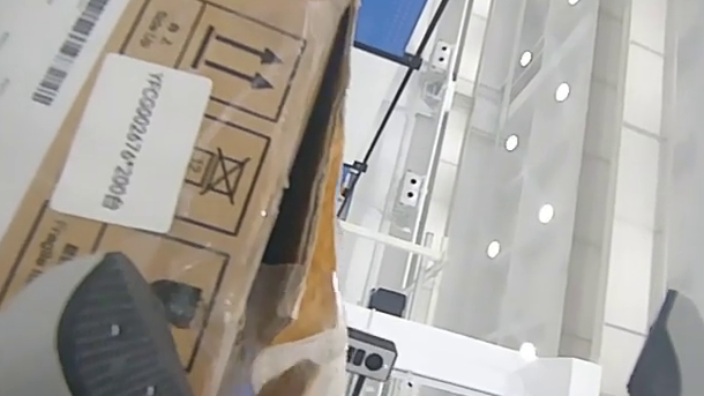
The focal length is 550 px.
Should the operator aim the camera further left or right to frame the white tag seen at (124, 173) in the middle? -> Left
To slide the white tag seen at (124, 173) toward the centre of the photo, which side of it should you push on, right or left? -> Left
